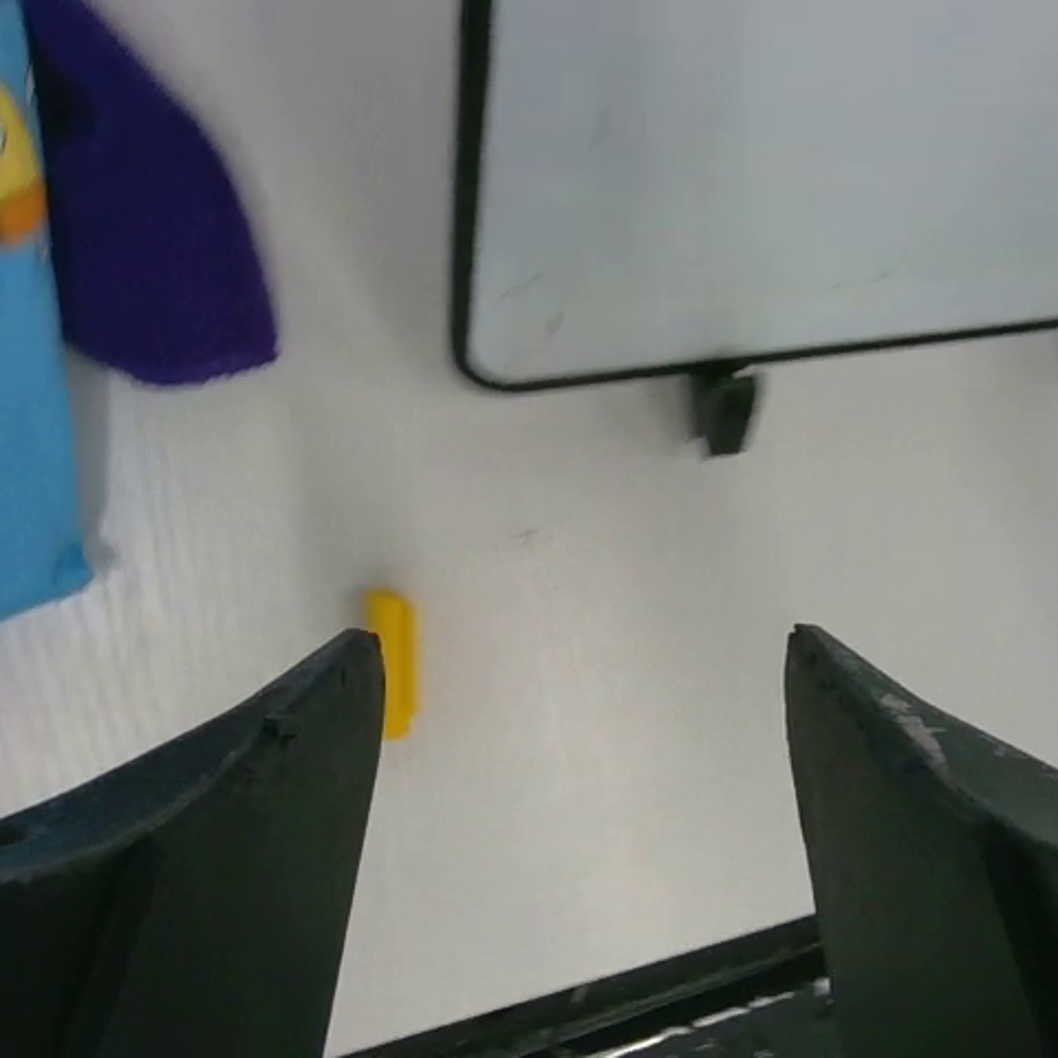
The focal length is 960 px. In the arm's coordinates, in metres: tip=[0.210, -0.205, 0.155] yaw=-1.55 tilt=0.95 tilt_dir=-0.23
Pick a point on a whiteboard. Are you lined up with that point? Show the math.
Whiteboard: at (776, 177)
Spot straight below the gripper: (434, 606)
Gap right in the picture ≈ 0.063 m
Gap up in the picture ≈ 0.100 m
Picture right, in the arm's axes = (cos(yaw), sin(yaw)) = (cos(-1.55), sin(-1.55)) = (0.021, -1.000)
Picture up, in the arm's axes = (-sin(yaw), cos(yaw)) = (1.000, 0.021)
Move = gap right × picture right + gap up × picture up = 0.063 × (0.021, -1.000) + 0.100 × (1.000, 0.021) = (0.101, -0.061) m
Target = tip + move = (0.210, -0.205) + (0.101, -0.061) = (0.311, -0.266) m
Length of the move = √(0.101² + (-0.061)²) = 0.118 m
Lined up (within 0.02 m)? 0.118 ≥ 0.02, so no
